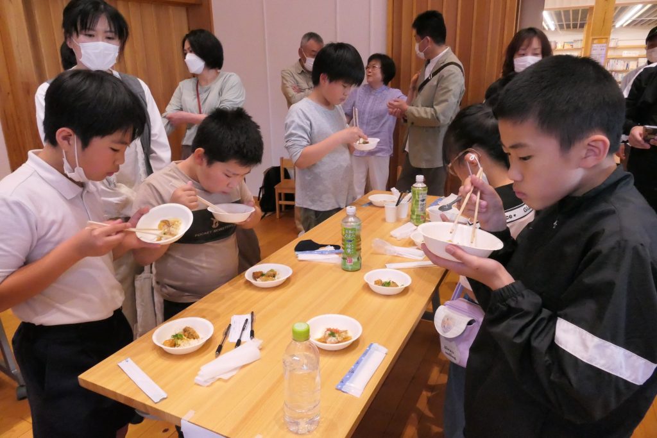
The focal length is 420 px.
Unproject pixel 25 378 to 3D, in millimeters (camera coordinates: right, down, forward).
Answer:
(-893, 472, 1251)

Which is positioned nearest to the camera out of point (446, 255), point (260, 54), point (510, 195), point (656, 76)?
point (446, 255)

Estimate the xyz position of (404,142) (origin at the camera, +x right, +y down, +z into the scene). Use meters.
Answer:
(0.68, -0.68, 3.77)

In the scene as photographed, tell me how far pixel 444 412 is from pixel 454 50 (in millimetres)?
3563

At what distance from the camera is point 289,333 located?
1.27 m

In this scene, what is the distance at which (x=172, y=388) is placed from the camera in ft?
3.45

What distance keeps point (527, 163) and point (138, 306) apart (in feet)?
4.79

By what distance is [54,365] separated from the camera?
3.97 ft

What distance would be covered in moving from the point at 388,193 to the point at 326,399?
1.87 meters

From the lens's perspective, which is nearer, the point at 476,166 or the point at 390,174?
the point at 476,166

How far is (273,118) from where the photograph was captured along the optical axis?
5.37 meters

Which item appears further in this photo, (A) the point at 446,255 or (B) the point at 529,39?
(B) the point at 529,39

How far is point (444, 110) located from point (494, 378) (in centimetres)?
246

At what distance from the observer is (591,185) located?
92 cm

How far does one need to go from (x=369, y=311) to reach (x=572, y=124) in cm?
82

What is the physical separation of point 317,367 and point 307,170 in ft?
4.87

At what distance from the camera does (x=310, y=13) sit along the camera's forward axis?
4.70 m

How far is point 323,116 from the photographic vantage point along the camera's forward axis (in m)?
2.30

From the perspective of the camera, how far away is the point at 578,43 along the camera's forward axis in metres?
7.22

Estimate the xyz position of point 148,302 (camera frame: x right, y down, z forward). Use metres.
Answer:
(-0.71, 0.33, 1.66)

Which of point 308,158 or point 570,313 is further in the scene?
point 308,158

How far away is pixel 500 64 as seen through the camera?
13.2 feet

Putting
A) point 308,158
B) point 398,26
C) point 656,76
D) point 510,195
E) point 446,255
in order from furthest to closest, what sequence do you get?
point 398,26
point 656,76
point 308,158
point 510,195
point 446,255
